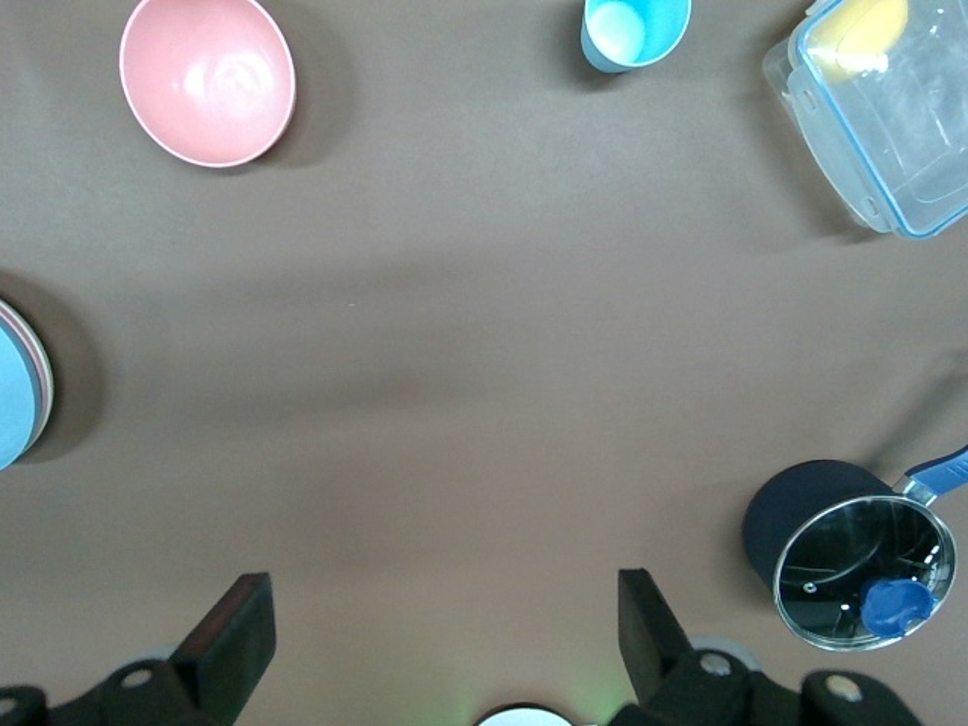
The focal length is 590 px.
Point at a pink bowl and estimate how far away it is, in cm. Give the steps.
Pixel: (206, 64)
Endpoints: (123, 83), (294, 83)
Size in pixels = 294 - 123 = 171 px
Real size ≈ 13.1 cm
Distance = focal length · real size / size in pixels = 590 · 13.1 / 171 = 45.2 cm
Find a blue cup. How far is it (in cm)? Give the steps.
Pixel: (626, 34)
Endpoints: (581, 36), (681, 36)
Size in pixels = 681 - 581 = 100 px
Real size ≈ 7.7 cm
Distance = focal length · real size / size in pixels = 590 · 7.7 / 100 = 45.4 cm
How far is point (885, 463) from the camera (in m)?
0.610
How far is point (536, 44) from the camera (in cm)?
50.4
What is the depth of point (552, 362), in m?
0.579
